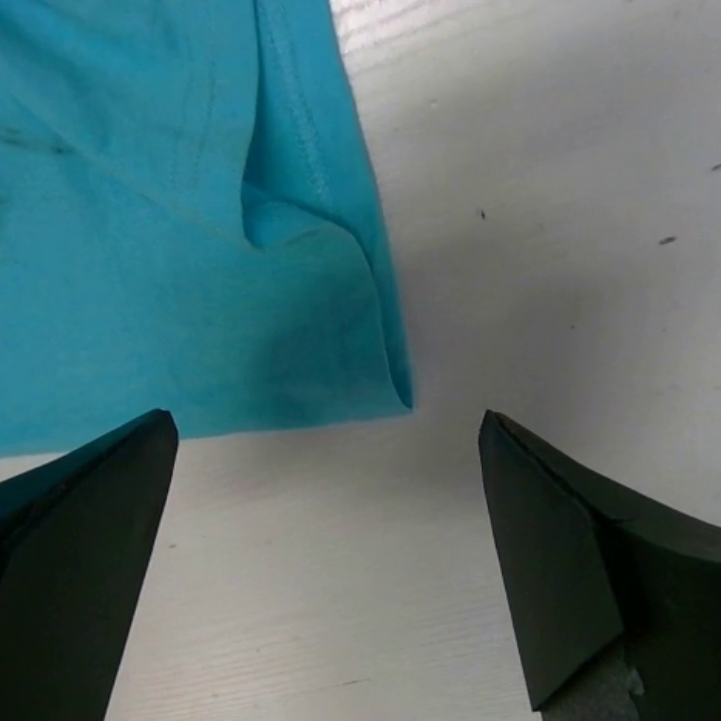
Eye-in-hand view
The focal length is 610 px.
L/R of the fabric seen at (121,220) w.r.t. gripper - Left
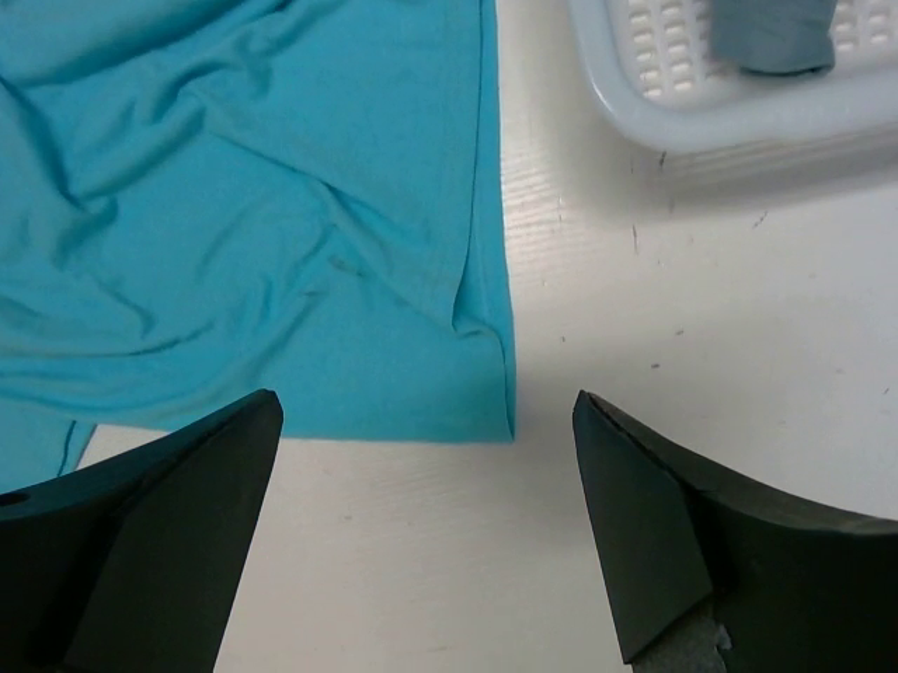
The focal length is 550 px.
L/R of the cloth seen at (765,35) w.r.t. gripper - Right
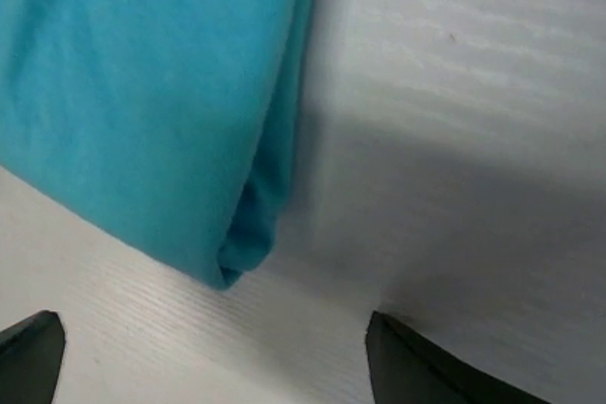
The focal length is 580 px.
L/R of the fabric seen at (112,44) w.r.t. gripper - Left
